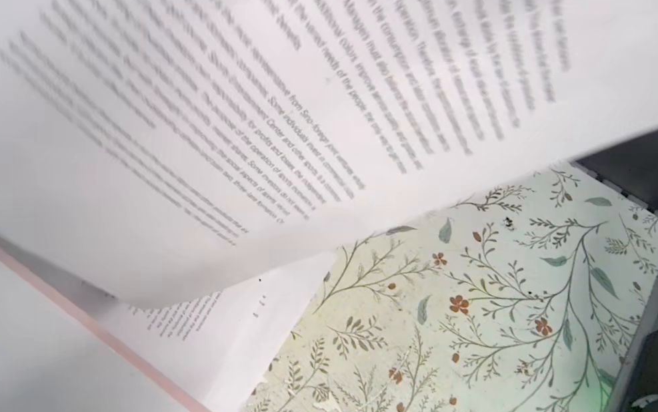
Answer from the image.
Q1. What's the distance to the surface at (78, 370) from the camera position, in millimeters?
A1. 252 mm.

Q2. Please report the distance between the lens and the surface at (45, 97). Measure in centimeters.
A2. 13.5 cm.

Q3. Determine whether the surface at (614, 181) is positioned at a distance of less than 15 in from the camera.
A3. No.

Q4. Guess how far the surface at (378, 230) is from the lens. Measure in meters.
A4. 0.232 m.

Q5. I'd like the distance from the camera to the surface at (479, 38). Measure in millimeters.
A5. 161 mm.

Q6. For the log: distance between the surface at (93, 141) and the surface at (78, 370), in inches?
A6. 6.6 in.

